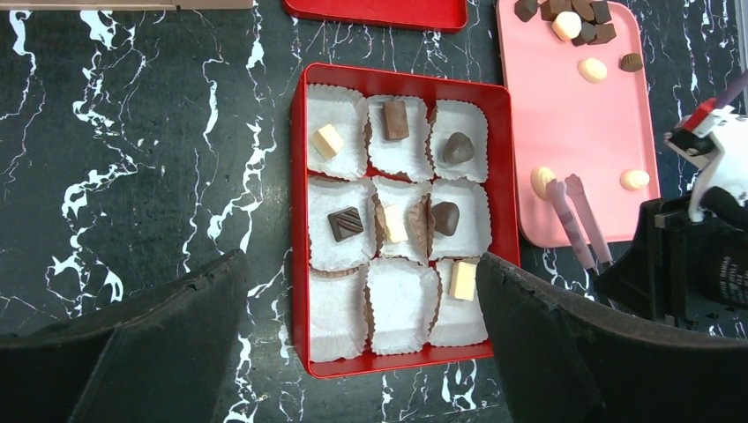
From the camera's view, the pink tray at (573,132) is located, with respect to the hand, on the right.
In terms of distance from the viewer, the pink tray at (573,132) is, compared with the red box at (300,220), farther.
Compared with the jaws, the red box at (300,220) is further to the left in the image.
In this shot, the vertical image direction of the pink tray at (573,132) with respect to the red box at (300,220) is up.
